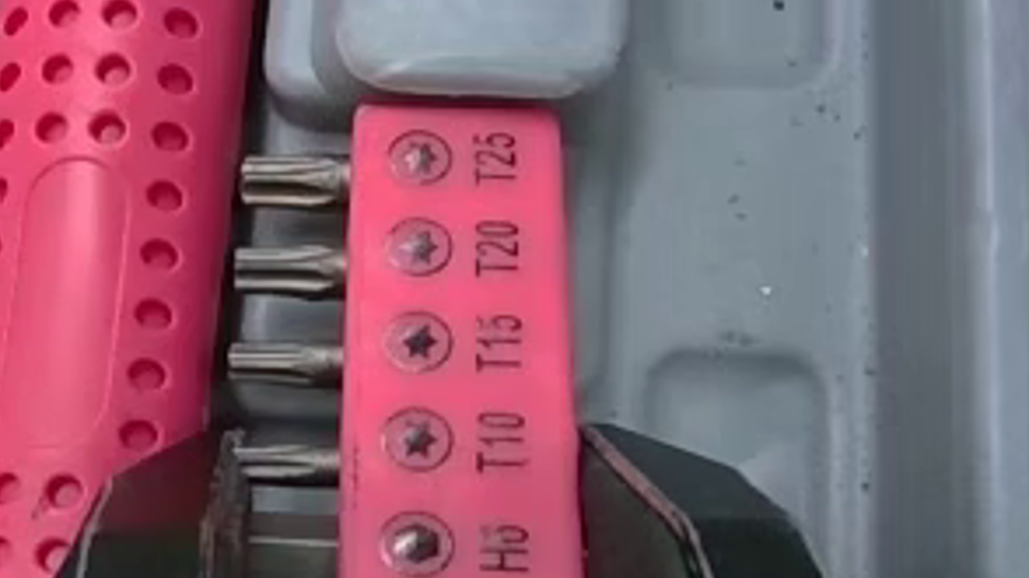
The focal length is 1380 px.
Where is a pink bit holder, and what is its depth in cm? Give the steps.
Pixel: (449, 411)
Edges: (341, 436), (575, 436)
Size in the image = 575 − 341 = 234 px
Real size ≈ 1.6 cm
Depth = focal length × real size / size in the image = 1380 × 1.6 / 234 = 9.4 cm
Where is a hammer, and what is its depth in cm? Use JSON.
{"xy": [106, 131], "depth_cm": 10.5}
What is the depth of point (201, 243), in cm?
10.5
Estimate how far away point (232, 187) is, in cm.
10.9
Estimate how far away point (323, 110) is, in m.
0.108
